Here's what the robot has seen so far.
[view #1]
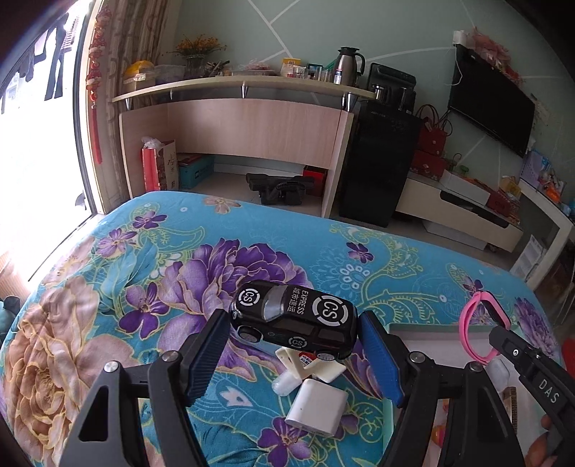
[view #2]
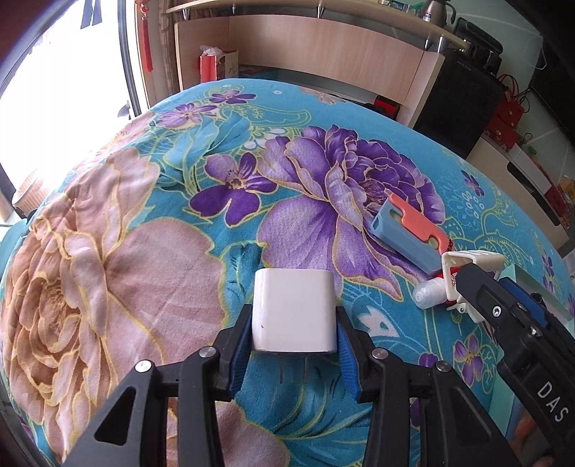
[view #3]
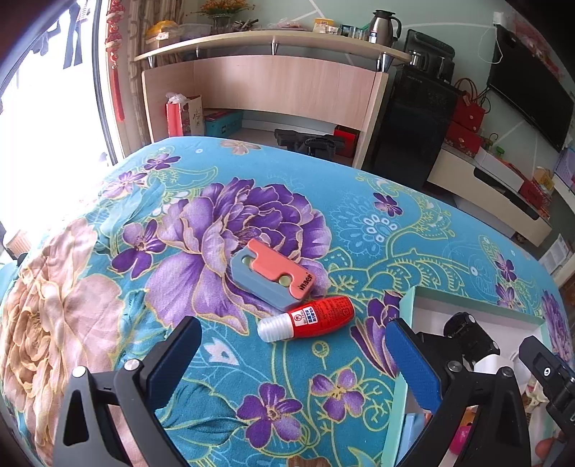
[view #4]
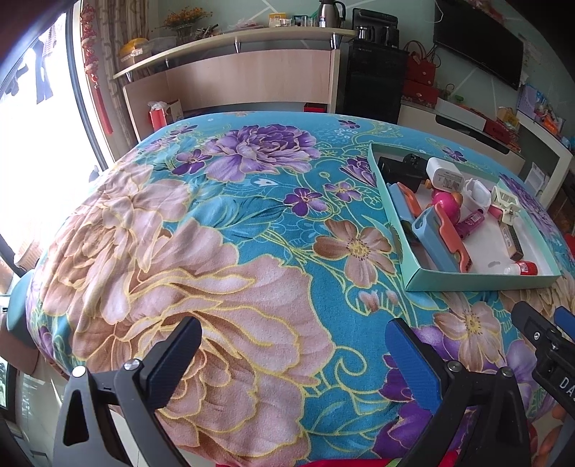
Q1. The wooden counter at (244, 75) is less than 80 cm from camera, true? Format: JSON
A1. {"estimate": false}

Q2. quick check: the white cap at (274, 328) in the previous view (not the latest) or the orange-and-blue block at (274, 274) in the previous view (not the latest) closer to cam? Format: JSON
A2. {"estimate": "white cap"}

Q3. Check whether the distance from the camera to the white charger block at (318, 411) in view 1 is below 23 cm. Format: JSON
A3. {"estimate": true}

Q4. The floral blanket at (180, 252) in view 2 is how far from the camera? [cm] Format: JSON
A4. {"estimate_cm": 12.9}

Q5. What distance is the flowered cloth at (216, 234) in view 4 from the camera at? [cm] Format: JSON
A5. {"estimate_cm": 20.5}

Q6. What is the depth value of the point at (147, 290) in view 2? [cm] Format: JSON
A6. {"estimate_cm": 11.2}

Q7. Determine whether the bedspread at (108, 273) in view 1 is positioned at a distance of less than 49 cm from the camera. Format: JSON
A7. {"estimate": true}

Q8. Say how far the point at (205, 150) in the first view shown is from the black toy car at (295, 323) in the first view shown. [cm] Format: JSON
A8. {"estimate_cm": 158.8}

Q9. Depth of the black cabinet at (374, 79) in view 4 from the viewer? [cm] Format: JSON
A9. {"estimate_cm": 91.1}

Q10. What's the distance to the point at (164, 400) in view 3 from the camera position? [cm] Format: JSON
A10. {"estimate_cm": 6.2}

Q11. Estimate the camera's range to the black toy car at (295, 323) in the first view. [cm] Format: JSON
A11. {"estimate_cm": 10.4}

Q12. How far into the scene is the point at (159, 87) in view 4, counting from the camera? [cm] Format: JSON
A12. {"estimate_cm": 103.1}

